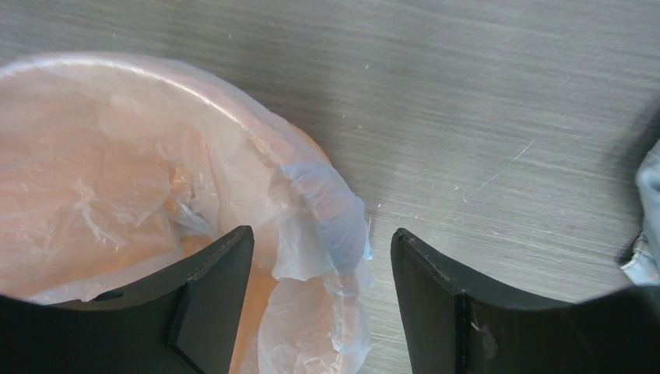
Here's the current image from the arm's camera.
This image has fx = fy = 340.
* **depth to the spot at pixel [621, 183]:** 35.6 centimeters
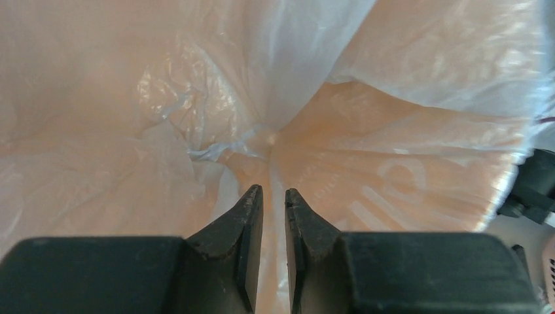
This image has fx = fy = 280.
* **depth to the spot at pixel [327, 65]:** 20.4 centimeters
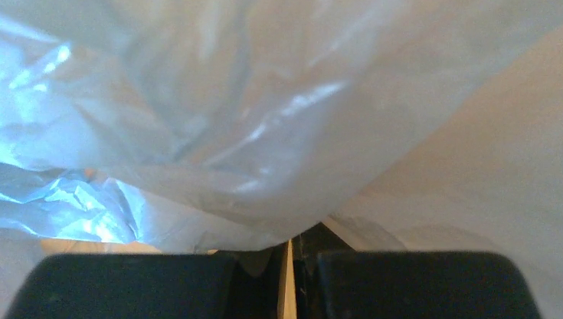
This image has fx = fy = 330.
* **depth to the spot at pixel [464, 167]:** 12.1 centimeters
